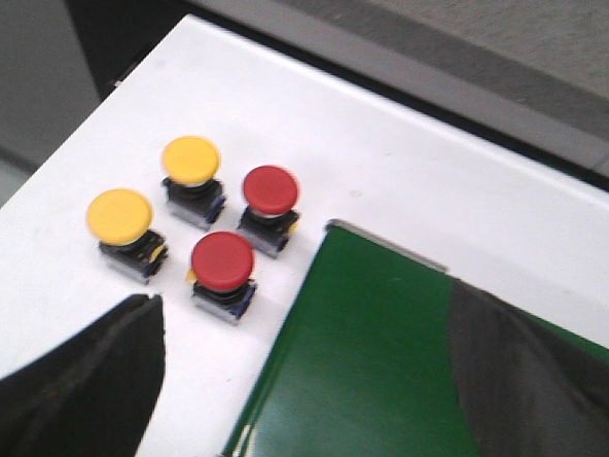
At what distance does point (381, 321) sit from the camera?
0.985 feet

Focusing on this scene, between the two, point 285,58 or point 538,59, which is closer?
point 538,59

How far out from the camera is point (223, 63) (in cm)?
47.3

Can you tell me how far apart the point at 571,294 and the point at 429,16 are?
24.6cm

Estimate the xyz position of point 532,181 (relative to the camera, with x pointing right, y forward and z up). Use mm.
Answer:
(203, 451, 42)

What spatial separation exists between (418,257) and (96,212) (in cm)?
19.9

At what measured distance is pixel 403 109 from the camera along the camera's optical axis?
0.473 m

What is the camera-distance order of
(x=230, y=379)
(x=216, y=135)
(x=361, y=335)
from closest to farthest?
(x=361, y=335), (x=230, y=379), (x=216, y=135)

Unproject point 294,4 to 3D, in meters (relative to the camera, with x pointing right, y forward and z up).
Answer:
(-0.009, 0.439, 0.197)

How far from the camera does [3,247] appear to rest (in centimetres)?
36.3

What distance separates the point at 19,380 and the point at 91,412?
13 mm

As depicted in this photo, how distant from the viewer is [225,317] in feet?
1.133

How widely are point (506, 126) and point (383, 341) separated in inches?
10.29

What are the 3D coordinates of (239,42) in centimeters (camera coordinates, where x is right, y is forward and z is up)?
(-6.4, 48.9, 18.2)

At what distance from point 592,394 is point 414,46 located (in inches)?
15.39

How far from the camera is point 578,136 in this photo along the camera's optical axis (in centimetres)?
42.3

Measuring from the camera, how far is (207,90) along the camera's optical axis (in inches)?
17.85

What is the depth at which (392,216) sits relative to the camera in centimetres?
41.4

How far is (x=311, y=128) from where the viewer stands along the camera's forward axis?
1.472 ft

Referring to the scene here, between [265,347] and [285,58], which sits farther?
[285,58]

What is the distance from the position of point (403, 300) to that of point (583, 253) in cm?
20.5

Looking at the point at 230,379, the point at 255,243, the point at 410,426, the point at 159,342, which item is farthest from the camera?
the point at 255,243

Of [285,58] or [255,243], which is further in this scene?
[285,58]
